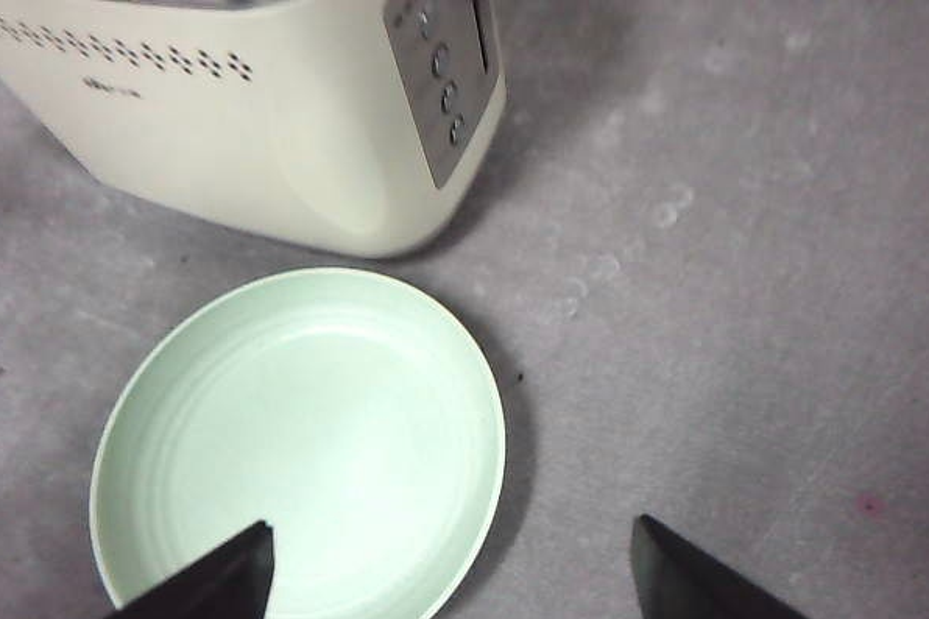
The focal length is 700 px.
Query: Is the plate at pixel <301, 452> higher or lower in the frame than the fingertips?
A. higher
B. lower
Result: A.
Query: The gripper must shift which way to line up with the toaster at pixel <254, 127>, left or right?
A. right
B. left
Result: B.
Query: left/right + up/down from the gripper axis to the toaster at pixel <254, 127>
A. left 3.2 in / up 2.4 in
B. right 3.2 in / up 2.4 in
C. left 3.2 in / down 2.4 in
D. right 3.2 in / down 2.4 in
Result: A.
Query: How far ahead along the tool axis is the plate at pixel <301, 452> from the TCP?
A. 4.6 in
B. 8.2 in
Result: B.
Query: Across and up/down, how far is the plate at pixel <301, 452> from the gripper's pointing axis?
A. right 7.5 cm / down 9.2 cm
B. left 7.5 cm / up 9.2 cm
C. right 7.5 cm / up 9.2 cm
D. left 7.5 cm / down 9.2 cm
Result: D.
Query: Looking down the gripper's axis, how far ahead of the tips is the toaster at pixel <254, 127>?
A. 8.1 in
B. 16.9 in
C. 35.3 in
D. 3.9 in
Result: A.
